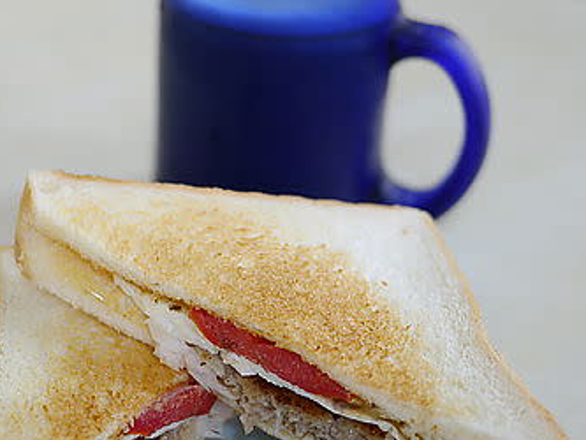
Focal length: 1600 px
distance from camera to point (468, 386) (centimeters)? The depth is 42.5 centimeters.
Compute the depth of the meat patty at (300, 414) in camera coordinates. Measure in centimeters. The camera is 42.7 centimeters from the meat patty at (300, 414).
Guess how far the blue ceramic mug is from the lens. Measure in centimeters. Maybe 48.8 centimeters.
